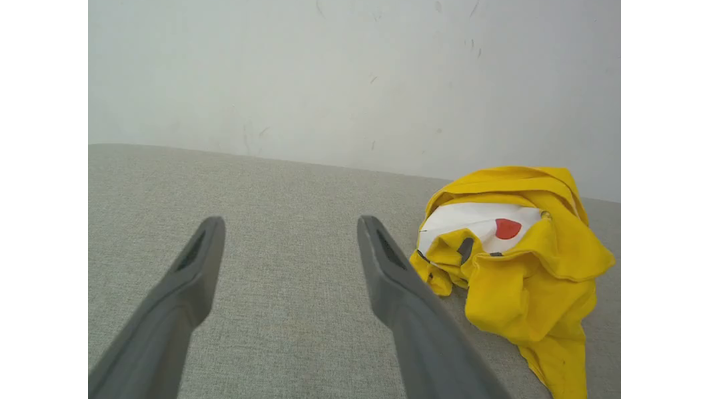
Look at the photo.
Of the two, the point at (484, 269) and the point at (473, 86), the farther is the point at (473, 86).
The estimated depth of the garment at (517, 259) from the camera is 24.5 cm.
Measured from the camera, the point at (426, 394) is 6.3 cm away.
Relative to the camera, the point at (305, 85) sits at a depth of 60.6 cm.
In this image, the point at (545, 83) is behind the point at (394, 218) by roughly 27.5 cm.
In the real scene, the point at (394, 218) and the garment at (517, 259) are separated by 15.8 cm, point to point.
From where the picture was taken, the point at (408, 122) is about 66.8 cm away.
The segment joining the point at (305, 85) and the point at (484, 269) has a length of 47.9 cm.
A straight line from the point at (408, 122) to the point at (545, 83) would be 26.2 cm long.
